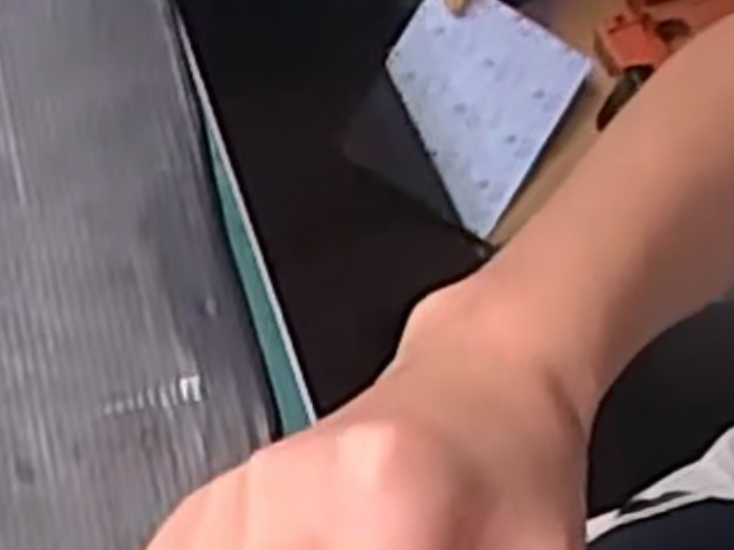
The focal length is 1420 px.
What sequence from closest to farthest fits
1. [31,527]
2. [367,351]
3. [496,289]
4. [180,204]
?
[496,289] → [31,527] → [180,204] → [367,351]

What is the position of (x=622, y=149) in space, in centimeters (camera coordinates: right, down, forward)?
(7.5, -3.7, 41.7)

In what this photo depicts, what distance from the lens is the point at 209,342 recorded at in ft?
1.56

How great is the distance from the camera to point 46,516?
452mm

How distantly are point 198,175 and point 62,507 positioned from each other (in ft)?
0.41

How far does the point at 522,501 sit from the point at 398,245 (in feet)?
2.97

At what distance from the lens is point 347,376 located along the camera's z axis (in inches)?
42.92

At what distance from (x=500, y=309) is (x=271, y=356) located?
15.2 centimetres

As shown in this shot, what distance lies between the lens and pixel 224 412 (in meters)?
0.47

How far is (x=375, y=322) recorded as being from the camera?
1126mm

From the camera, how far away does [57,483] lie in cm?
45.7

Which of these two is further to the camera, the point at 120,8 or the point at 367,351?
the point at 367,351

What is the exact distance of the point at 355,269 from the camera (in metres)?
1.16

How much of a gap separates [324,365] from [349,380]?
0.076 ft

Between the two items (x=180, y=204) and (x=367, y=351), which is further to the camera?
(x=367, y=351)

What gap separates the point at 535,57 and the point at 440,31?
0.254 feet

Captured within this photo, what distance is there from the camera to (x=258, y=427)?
464 millimetres

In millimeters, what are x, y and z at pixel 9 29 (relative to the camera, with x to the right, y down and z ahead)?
(-129, -89, 532)

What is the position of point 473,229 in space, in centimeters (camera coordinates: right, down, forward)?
(8.3, -3.5, 110.0)

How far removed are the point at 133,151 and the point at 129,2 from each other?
6.3 centimetres

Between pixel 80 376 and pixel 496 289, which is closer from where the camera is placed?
pixel 496 289

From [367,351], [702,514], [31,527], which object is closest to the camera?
[31,527]

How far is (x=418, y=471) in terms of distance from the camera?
262 millimetres
